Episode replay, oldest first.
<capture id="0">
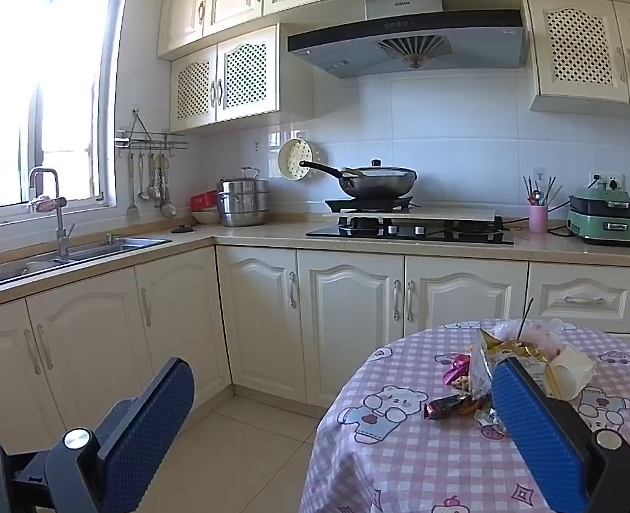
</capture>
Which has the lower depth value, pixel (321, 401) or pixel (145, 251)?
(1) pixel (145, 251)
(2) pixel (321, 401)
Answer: 1
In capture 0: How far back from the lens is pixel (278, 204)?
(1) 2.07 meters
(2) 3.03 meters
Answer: 1
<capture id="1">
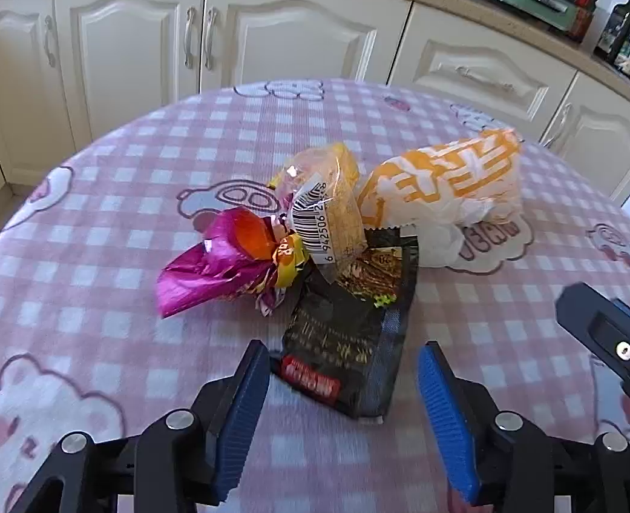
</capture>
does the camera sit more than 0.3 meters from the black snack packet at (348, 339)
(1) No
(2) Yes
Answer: 1
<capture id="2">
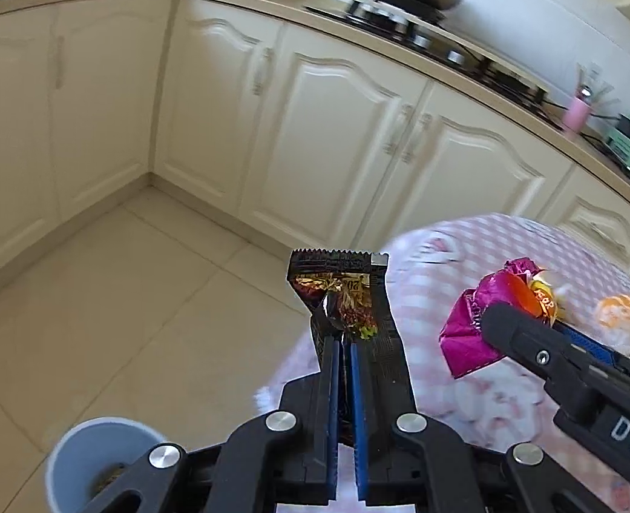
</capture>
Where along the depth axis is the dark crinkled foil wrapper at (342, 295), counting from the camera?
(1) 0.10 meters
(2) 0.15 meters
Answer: 2
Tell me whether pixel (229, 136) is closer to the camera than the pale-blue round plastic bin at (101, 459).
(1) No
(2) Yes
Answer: 1
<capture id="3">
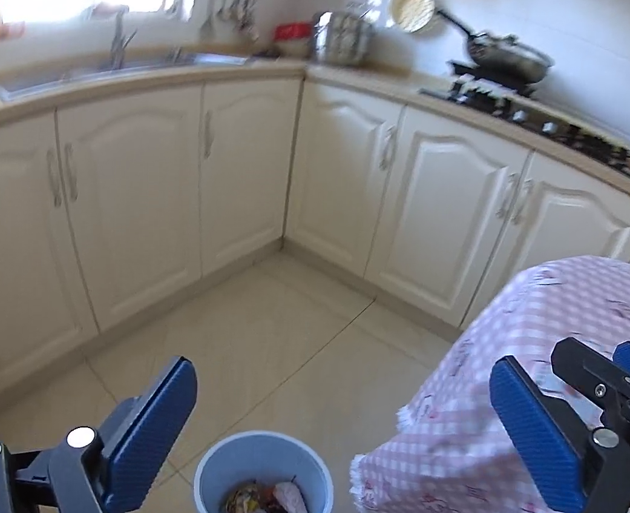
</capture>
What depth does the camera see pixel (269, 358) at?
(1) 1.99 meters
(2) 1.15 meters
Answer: 2
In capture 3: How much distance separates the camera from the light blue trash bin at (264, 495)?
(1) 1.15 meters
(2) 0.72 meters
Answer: 2
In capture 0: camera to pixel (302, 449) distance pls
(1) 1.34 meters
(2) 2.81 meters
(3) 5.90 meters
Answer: 1
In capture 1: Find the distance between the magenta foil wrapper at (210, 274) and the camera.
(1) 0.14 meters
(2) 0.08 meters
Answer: 1
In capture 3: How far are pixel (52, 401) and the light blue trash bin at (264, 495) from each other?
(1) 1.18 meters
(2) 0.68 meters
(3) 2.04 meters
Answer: 2
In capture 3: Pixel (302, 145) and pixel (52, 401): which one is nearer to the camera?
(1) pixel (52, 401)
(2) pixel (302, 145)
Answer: 1
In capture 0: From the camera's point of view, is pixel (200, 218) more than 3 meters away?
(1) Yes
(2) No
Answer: 2
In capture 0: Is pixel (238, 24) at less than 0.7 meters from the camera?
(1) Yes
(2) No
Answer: 2
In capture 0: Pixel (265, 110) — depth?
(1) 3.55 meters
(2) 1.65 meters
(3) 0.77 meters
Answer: 2
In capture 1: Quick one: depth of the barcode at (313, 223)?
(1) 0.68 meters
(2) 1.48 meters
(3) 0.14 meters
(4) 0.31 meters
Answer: 3
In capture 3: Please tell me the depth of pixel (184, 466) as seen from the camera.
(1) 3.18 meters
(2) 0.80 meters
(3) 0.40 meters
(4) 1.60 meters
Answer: 2
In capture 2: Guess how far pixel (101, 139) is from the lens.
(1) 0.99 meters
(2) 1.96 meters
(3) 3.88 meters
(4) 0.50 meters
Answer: 1
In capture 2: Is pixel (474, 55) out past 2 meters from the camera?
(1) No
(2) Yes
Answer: 1
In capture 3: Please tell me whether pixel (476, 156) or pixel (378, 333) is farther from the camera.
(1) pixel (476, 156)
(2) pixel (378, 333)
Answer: 2
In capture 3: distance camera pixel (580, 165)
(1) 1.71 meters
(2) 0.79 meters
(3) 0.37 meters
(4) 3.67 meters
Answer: 2
